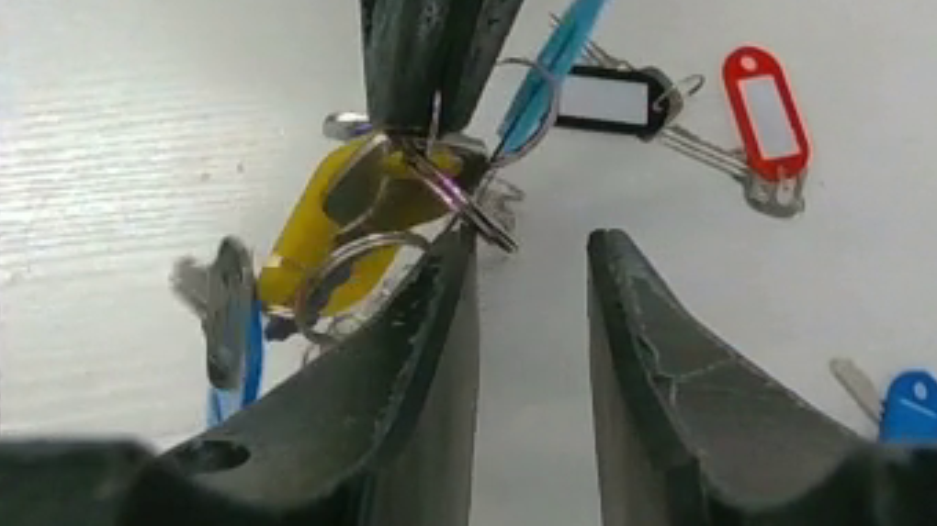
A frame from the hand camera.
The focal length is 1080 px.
the red-tagged key near (778, 152) along-axis offset from fingertips (inches): 5
Euclidean distance to the blue-tagged key near (919, 411) from fingertips (inches): 9
required lateral move for the red-tagged key near (778, 152): right
